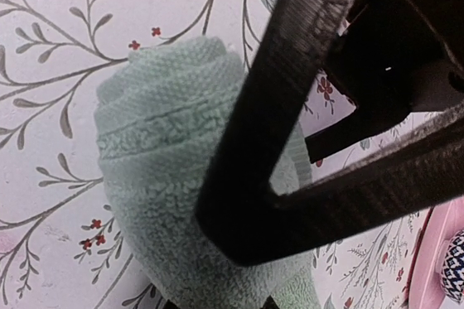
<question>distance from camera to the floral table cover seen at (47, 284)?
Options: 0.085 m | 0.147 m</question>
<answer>0.085 m</answer>
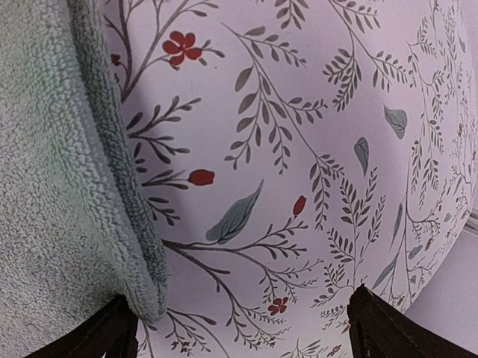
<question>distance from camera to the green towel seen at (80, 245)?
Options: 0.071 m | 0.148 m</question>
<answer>0.071 m</answer>
